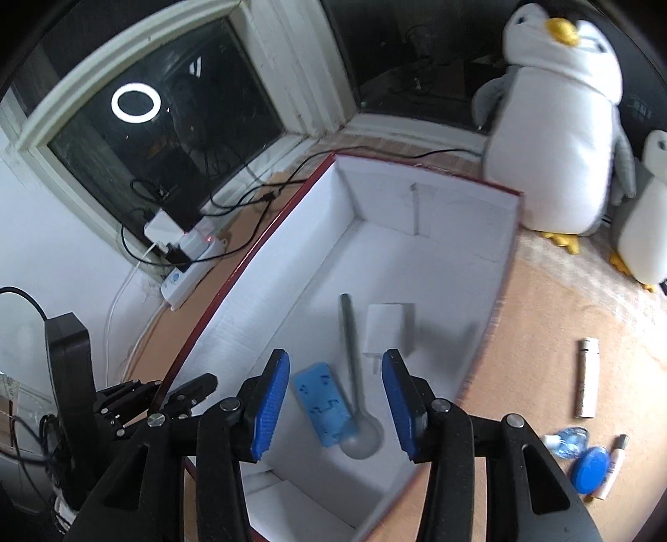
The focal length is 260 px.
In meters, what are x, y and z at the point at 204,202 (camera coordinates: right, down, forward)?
(-0.232, -0.155, 0.400)

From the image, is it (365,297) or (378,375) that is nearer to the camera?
(378,375)

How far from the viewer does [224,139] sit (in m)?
0.377

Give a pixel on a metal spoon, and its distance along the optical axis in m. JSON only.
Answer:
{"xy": [352, 367], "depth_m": 0.234}

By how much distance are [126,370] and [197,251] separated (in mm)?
256

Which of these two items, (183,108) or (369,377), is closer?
(369,377)

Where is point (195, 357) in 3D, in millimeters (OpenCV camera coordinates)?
(-115, 57, 187)

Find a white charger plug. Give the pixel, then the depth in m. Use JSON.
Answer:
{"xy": [386, 329], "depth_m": 0.222}

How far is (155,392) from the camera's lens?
6.82 inches

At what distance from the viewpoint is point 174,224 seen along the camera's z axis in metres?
0.318

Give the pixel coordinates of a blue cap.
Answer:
(590, 463)

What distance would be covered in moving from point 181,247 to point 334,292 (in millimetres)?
236

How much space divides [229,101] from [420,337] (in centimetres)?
47.7

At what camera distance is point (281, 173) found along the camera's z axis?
427 mm

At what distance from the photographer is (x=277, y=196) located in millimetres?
399

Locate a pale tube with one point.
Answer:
(586, 382)

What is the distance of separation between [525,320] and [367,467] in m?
0.205

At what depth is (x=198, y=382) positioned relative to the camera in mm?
191

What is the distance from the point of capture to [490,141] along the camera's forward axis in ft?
0.737

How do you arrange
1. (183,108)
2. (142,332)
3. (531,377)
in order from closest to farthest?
(531,377)
(183,108)
(142,332)

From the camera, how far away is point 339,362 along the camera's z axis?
0.242m
